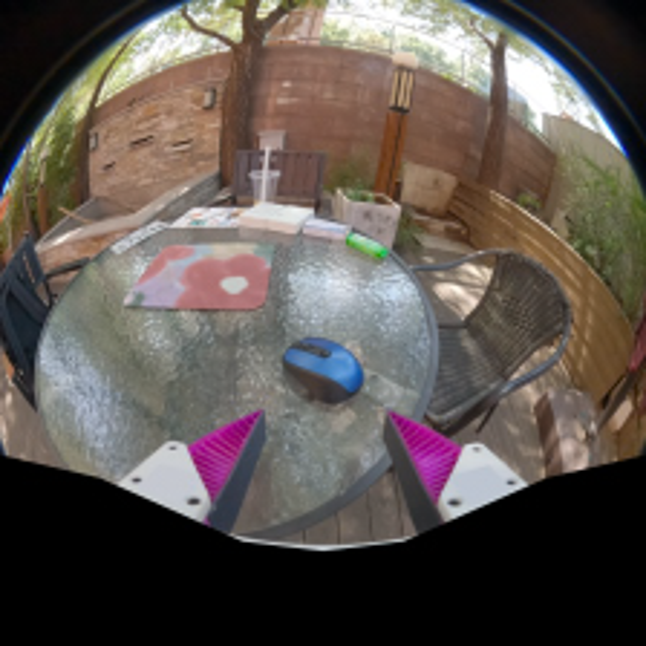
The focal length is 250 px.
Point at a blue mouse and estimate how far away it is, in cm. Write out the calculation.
Location: (324, 367)
Edges: (305, 388), (344, 349)
Span in pixels = √((344 - 305)² + (388 - 349)²) = 55 px
Real span ≈ 5.8 cm
Depth = focal length · real span / span in pixels = 250 · 5.8 / 55 = 26.4 cm
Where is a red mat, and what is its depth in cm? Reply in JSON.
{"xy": [200, 278], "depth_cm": 38.9}
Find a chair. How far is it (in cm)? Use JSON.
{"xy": [514, 312], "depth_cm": 71.6}
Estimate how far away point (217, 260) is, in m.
0.430
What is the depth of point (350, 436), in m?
0.229
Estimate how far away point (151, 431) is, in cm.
19.5
